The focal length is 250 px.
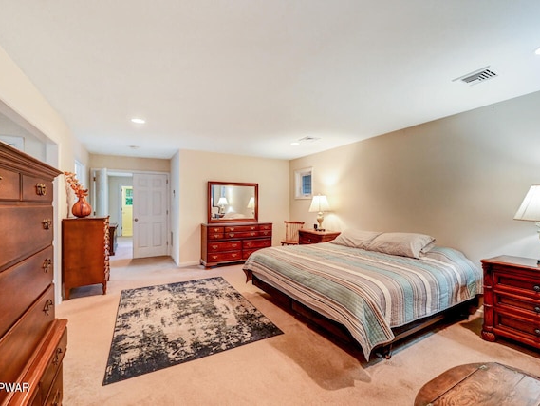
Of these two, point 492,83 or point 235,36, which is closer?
point 235,36

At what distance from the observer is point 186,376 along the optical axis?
1.90m

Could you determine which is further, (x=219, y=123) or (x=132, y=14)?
(x=219, y=123)

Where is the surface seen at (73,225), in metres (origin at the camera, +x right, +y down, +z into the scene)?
(-2.63, 0.30, 3.27)

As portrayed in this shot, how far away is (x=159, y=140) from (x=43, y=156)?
1643mm

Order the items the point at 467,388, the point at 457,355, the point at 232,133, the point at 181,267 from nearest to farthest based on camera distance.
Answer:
the point at 467,388, the point at 457,355, the point at 232,133, the point at 181,267

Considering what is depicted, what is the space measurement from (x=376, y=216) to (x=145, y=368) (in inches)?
145

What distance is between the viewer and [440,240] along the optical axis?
3375 millimetres

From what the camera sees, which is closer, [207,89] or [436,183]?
[207,89]

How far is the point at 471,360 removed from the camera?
214 centimetres

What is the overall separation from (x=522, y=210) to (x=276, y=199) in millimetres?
4432

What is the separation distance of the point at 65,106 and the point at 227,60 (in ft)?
7.13

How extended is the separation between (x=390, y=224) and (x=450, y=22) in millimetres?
2869

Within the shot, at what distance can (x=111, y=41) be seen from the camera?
1.72 meters

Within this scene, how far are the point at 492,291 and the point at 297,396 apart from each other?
2119 millimetres

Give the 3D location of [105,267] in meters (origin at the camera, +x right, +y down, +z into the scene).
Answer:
(-2.36, 0.93, 3.52)

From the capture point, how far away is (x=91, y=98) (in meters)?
2.62

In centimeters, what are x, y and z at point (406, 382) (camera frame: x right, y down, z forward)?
(100, 132, 187)

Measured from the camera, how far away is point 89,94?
99.8 inches

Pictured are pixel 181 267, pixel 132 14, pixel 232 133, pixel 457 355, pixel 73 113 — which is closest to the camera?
pixel 132 14

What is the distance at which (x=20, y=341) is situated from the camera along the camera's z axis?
917 millimetres

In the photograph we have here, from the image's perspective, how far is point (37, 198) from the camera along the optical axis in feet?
3.74

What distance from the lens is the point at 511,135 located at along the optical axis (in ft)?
9.16
